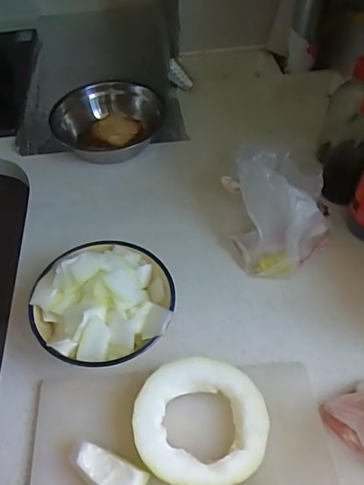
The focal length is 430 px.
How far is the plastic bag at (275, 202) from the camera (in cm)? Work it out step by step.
Opposite edges: (271, 144), (271, 277)
True size ≈ 18.8 cm
Apparent size = 277 − 144 = 133 px
Distance = focal length × true size / apparent size = 430 × 18.8 / 133 = 60.8 cm
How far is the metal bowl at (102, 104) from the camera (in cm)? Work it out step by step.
Opposite edges: (48, 120), (164, 120)
True size ≈ 21.5 cm
Apparent size = 164 − 48 = 116 px
Distance = focal length × true size / apparent size = 430 × 21.5 / 116 = 79.7 cm
